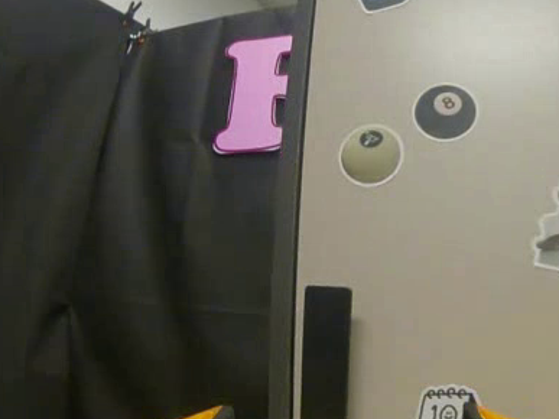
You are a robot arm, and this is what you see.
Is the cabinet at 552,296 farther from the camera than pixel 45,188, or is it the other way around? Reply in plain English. Probably pixel 45,188.
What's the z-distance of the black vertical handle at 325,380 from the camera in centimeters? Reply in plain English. About 26.8 cm from the camera.
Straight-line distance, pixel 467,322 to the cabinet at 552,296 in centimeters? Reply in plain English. My estimate is 5.6 cm.
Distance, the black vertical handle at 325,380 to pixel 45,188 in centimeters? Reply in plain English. Approximately 107.9 cm.
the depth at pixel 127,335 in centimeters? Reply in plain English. It's roughly 93.0 cm from the lens.
